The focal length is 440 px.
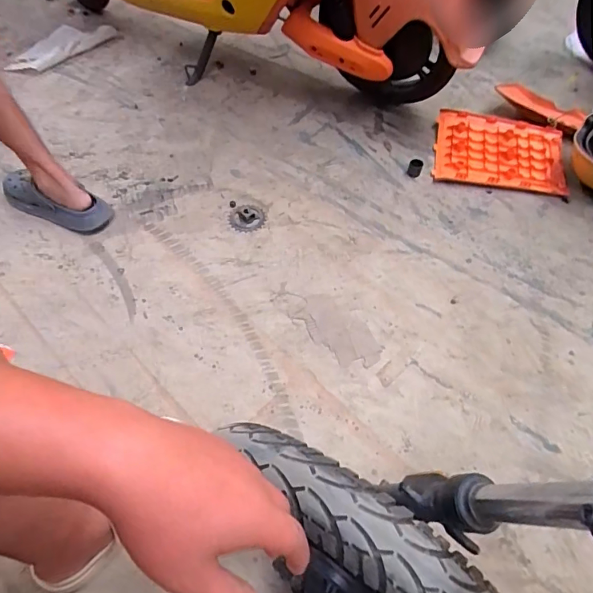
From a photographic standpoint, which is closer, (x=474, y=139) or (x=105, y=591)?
(x=105, y=591)

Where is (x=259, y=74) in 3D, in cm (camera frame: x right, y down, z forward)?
(-11.5, -69.2, 138.6)

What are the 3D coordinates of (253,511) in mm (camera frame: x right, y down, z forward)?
(-25, 127, 263)

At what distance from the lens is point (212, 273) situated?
950mm

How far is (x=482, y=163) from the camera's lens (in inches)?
45.10

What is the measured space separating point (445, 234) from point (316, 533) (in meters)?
0.82

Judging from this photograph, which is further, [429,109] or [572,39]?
[572,39]

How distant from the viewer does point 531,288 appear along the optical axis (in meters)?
0.93

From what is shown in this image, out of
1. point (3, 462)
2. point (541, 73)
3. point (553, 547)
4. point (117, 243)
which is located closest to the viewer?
point (3, 462)

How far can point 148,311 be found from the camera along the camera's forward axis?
88.6cm

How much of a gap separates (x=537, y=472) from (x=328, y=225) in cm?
63.2

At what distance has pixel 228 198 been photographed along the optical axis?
1.06 meters

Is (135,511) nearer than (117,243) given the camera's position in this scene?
Yes

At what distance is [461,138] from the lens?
1182 millimetres

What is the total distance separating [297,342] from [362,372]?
136mm

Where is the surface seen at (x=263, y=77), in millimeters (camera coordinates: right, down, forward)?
(-104, -679, 1376)

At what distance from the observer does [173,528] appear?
0.756 feet

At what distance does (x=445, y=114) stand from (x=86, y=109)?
0.98 meters

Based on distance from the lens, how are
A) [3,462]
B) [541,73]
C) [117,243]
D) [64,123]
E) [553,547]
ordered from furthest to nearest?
1. [541,73]
2. [64,123]
3. [117,243]
4. [553,547]
5. [3,462]

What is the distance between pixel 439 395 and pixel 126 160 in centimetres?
92.6

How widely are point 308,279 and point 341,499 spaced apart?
24.72 inches

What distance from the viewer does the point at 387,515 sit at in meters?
0.34

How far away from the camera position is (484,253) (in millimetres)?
989
